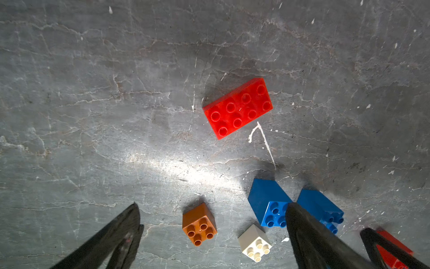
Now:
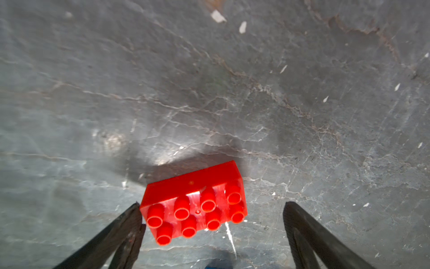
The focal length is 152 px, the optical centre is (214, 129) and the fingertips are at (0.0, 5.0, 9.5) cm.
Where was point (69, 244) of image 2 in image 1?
[162, 162]
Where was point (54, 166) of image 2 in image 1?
[152, 99]
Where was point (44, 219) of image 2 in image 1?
[146, 142]
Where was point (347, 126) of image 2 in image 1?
[334, 39]
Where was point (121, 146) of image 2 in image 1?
[189, 78]
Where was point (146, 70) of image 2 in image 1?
[200, 23]
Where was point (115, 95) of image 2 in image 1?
[184, 42]
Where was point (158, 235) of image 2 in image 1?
[218, 128]
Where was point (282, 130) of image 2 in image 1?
[288, 50]
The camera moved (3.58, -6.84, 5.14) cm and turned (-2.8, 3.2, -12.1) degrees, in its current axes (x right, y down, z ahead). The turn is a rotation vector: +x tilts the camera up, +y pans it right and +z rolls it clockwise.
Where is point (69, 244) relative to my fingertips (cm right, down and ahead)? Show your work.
Same point in image 1: (162, 162)
Lens distortion: small
Corrected for the turn = (162, 162) rotated by (2.8, -3.2, 12.1) degrees = (148, 142)
Parallax in y = 142 − 244 = -102 px
Pixels from centre = 142 − 129 = 13 px
Depth = (focal length × move down − pixels from centre × move ahead) / parallax = (152 × (-6.84) − 13 × 5.14) / (-102) = (-1039.68 − 66.82) / (-102) = -1106.5 / (-102) = 10.8 cm
Right of the camera ≈ -10.4 cm
Down from the camera ≈ 7.7 cm
From the fingertips = (right, down, depth) − fingertips = (-10.4, 7.7, 10.8) − (0.0, 5.0, 9.5) = (-10.4, 2.7, 1.3) cm
Between the fingers? no
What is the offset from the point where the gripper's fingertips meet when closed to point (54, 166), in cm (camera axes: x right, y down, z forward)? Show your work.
Same point in image 1: (152, 99)
Lens distortion: small
Corrected for the turn = (152, 99) rotated by (2.8, -3.2, 12.1) degrees = (150, 77)
Parallax in x = 150 − 54 = 96 px
Pixels from centre = 150 − 214 = -64 px
Depth = (focal length × move right − pixels from centre × move ahead) / parallax = (152 × 3.58 − (-64) × 5.14) / 96 = (544.16 − (-328.96)) / 96 = 873.12 / 96 = 9.1 cm
Right of the camera = (x − centre x) × depth / focal length = (54 − 214) × 9.1 / 152 = -9.6 cm
Down from the camera = (y − centre y) × depth / focal length = (166 − 129) × 9.1 / 152 = 2.2 cm
From the fingertips = (right, down, depth) − fingertips = (-9.6, 2.2, 9.1) − (0.0, 5.0, 9.5) = (-9.6, -2.8, -0.4) cm
Between the fingers? no
